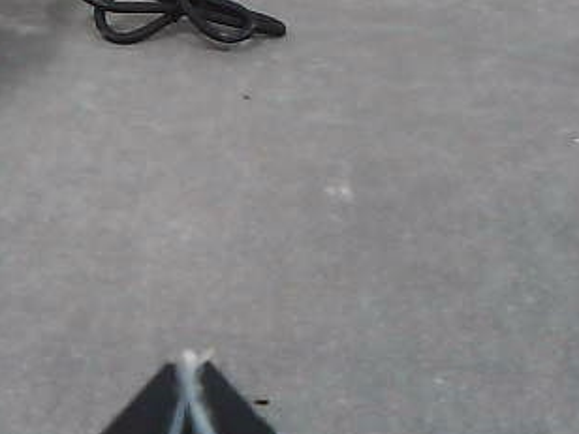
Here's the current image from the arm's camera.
Q1. distance camera the surface at <168, 179>
A) 7.4in
B) 16.2in
A1. B

Q2. quick q: the surface at <47, 419> farther from cam than the surface at <354, 57>?
A) No
B) Yes
A2. A

Q3. Say which is more distant from the camera: the surface at <542, 12> or the surface at <489, 284>.
A) the surface at <542, 12>
B) the surface at <489, 284>
A3. A

Q4. does the surface at <459, 401> sit further than 28in away from the lens
A) Yes
B) No
A4. B

Q5. Give me the depth of the surface at <395, 429>.
A) 17.8in
B) 11.6in
C) 7.6in
A5. B

Q6. What's the straight distance from the surface at <47, 419> over to the surface at <489, 284>?
A) 1.8in
B) 7.8in
C) 3.8in
D) 15.9in
A6. B

